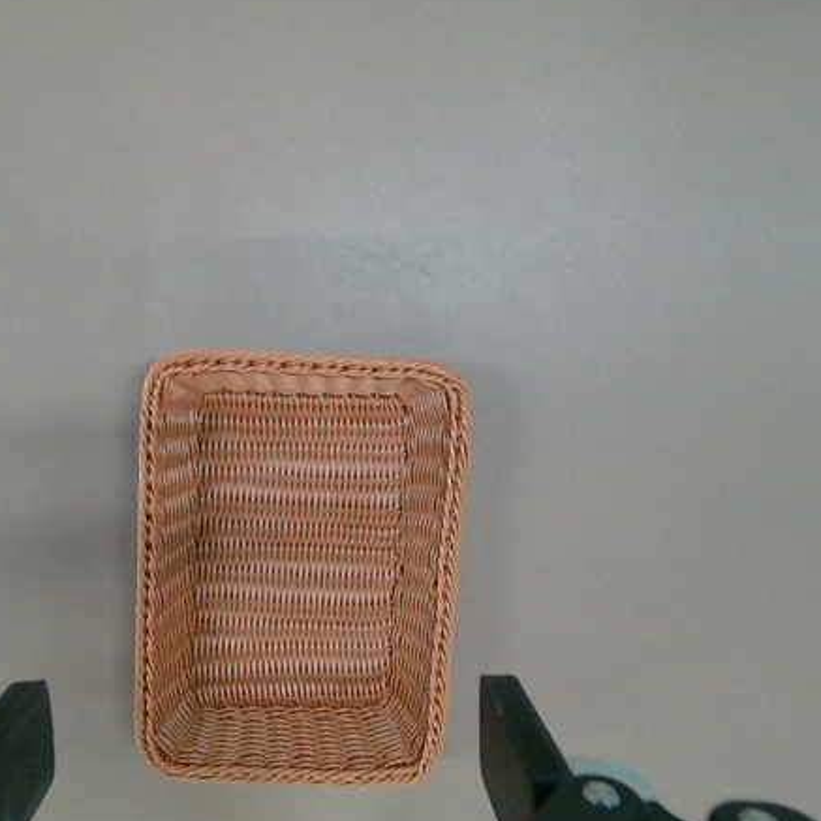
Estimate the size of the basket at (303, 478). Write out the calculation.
Real size: about 32.8 cm
Edge pixels: (295, 781), (307, 358)
Size in the image = sqrt((307 - 295)^2 + (781 - 358)^2) = 423 px
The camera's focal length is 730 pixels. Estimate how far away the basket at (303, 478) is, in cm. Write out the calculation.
Depth = focal length * real size / size in the image = 730 * 32.8 / 423 = 56.6 cm
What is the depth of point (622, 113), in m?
0.561
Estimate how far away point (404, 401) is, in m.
0.580
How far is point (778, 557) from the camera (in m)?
0.612
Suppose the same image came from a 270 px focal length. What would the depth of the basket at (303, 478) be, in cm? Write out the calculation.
Depth = focal length * real size / size in the image = 270 * 32.8 / 423 = 20.9 cm
